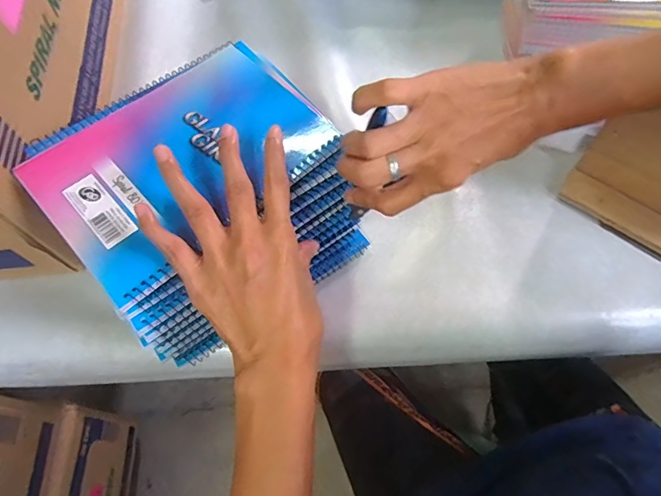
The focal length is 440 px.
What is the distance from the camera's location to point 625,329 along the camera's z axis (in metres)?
0.392

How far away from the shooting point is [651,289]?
15.62 inches

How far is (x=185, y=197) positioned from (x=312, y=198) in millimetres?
97

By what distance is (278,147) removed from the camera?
0.311 m

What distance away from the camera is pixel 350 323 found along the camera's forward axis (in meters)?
0.386

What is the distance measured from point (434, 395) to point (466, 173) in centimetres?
97.3

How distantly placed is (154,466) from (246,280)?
3.482 feet

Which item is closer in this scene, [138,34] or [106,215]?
[106,215]

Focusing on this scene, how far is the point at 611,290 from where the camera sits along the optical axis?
15.54 inches

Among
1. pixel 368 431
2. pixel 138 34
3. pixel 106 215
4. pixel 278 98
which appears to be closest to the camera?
pixel 106 215

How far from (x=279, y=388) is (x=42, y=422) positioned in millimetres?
623

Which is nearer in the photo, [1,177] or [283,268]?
[283,268]

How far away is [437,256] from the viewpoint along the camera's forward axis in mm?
408

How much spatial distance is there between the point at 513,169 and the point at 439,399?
0.825 meters

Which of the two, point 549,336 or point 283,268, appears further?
point 549,336

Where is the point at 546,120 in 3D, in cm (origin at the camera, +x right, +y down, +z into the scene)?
(13.1, -7.7, 26.7)

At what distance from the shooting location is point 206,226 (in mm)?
286

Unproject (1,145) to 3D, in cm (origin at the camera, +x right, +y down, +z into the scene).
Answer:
(-23.6, -7.4, 32.5)

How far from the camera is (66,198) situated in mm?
318

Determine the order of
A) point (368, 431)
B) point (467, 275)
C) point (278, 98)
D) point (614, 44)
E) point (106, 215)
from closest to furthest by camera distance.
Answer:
point (614, 44), point (106, 215), point (278, 98), point (467, 275), point (368, 431)

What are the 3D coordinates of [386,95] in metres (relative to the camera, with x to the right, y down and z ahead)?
(0.033, -0.088, 0.257)

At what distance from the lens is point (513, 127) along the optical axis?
0.882 ft

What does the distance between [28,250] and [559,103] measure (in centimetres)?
41.0
